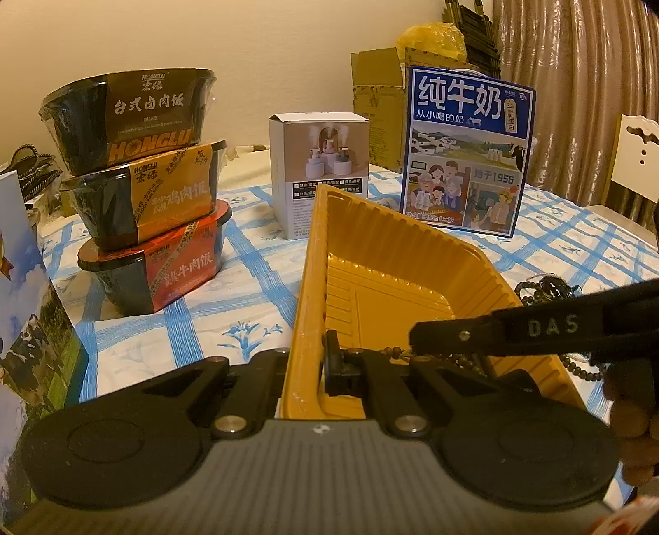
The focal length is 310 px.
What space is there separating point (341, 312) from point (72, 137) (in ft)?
0.967

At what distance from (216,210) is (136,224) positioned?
0.393 ft

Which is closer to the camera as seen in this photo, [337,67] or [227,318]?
[227,318]

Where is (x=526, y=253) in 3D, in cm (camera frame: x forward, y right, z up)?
(44.0, 35.3, 1.3)

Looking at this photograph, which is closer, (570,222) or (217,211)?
(217,211)

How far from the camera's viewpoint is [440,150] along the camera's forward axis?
1.533 feet

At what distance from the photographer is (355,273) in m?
0.315

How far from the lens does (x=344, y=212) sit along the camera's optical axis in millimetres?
310

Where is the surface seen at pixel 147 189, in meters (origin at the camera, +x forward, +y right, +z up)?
(0.263, -0.170, 0.070)

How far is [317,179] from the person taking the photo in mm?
444

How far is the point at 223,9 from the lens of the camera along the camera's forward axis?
0.825 meters

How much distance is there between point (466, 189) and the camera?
0.485 m

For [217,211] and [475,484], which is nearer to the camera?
[475,484]

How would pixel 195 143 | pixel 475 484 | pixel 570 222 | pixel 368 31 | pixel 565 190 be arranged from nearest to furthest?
pixel 475 484
pixel 195 143
pixel 570 222
pixel 368 31
pixel 565 190

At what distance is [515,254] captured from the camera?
43.6 cm

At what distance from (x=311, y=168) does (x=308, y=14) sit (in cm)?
104.7

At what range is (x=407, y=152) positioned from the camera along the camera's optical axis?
48.5 centimetres

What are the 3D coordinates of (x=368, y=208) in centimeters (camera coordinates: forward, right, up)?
(31.2, 5.0, 5.5)

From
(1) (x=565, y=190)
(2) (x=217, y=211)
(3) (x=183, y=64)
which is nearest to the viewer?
(2) (x=217, y=211)

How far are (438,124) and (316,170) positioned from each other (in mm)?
222

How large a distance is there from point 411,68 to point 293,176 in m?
0.269

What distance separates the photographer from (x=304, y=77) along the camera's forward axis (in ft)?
3.652

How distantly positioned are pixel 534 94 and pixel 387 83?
54.7 cm
